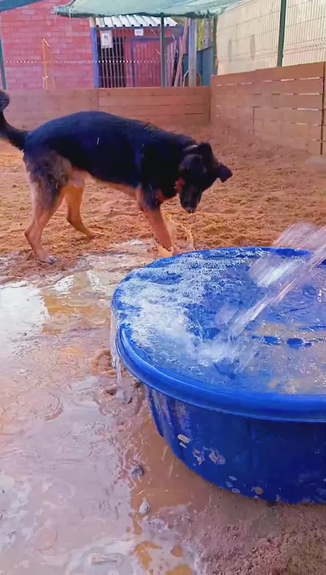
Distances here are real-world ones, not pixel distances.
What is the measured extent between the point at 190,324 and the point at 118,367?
0.60m

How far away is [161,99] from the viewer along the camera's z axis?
36.6 feet

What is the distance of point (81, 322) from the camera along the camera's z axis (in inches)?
129

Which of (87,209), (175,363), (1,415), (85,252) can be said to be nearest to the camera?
(175,363)

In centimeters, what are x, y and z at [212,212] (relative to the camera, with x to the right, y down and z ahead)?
(52, -79, 550)

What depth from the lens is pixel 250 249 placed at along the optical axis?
3107 millimetres

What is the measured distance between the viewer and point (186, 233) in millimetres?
4785

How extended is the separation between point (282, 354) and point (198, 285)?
2.43 feet

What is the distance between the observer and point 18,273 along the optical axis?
4.10 meters

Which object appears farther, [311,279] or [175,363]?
[311,279]

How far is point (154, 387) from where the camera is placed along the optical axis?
1.75m

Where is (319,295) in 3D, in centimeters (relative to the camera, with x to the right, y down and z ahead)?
(72, 4, 242)

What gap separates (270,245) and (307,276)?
1.65m

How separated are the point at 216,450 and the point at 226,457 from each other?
0.13 feet

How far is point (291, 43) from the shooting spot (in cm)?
862

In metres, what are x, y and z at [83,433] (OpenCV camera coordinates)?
(-0.34, 0.63, 2.26)

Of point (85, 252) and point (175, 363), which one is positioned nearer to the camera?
point (175, 363)

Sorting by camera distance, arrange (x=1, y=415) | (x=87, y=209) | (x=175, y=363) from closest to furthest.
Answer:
(x=175, y=363) → (x=1, y=415) → (x=87, y=209)

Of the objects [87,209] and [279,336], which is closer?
[279,336]

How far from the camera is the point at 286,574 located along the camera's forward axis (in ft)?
5.10

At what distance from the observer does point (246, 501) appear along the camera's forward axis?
185 centimetres

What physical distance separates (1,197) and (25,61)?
39.8 feet

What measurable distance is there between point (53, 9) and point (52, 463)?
12608 mm
